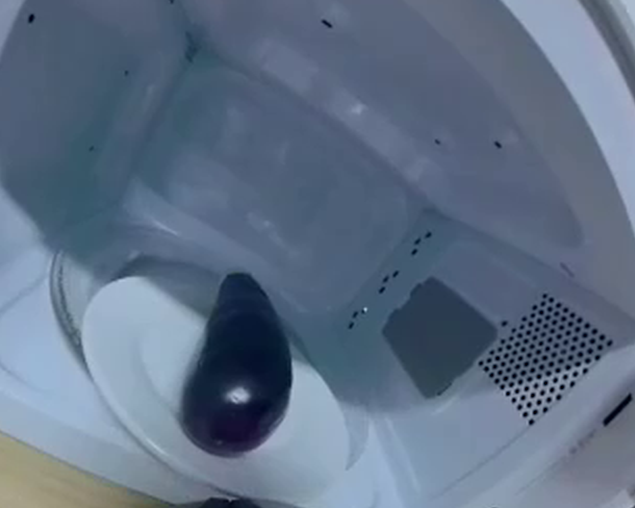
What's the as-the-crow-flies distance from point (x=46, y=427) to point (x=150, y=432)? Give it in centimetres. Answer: 4
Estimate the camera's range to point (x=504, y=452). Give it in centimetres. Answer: 16
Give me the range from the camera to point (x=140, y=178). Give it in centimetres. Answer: 29
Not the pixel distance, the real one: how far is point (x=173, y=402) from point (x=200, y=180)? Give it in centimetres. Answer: 24
